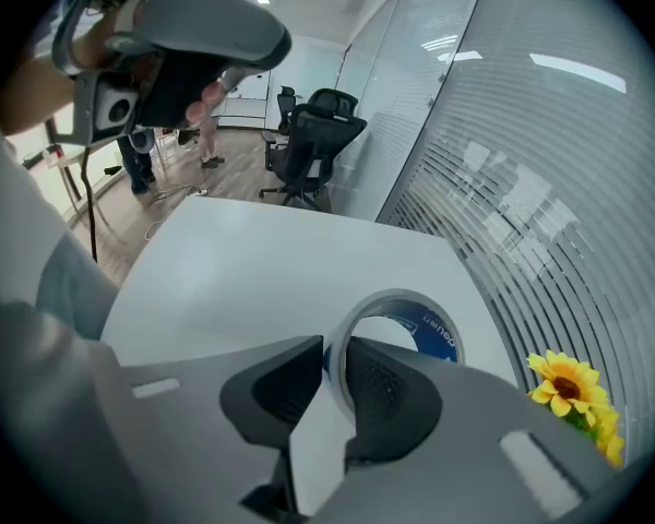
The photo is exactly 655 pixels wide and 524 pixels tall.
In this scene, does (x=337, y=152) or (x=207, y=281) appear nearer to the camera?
(x=207, y=281)

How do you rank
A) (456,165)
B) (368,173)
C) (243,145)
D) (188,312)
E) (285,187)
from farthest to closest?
1. (243,145)
2. (285,187)
3. (368,173)
4. (456,165)
5. (188,312)

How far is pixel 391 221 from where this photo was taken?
2.257 feet

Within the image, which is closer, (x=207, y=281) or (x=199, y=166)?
(x=207, y=281)

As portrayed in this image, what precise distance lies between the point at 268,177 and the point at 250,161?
0.70 metres

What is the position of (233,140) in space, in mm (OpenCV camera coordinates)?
(-2078, -2616, 2798)

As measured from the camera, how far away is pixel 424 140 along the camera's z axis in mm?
456

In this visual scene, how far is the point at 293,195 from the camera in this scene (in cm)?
155.8

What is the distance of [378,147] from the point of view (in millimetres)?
792

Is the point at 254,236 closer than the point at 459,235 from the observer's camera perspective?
Yes

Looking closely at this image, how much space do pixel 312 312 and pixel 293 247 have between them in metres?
0.10

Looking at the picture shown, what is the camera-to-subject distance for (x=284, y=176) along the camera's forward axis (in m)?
1.19

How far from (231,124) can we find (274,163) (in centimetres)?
413.3

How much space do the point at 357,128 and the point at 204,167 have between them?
2265mm

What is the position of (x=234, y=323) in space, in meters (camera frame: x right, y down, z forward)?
(-0.095, 0.063, 0.151)

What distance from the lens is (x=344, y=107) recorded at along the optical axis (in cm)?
73.1

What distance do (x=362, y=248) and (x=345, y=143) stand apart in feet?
3.62

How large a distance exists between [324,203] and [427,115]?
152.3 centimetres

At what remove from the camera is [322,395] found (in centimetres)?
13.1

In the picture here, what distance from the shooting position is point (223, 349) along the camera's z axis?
13.3 cm

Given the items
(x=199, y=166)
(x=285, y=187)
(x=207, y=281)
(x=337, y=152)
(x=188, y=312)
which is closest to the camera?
(x=188, y=312)

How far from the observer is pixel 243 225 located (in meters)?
0.24

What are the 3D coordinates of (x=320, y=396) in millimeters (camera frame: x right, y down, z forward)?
(-8, 126, 130)
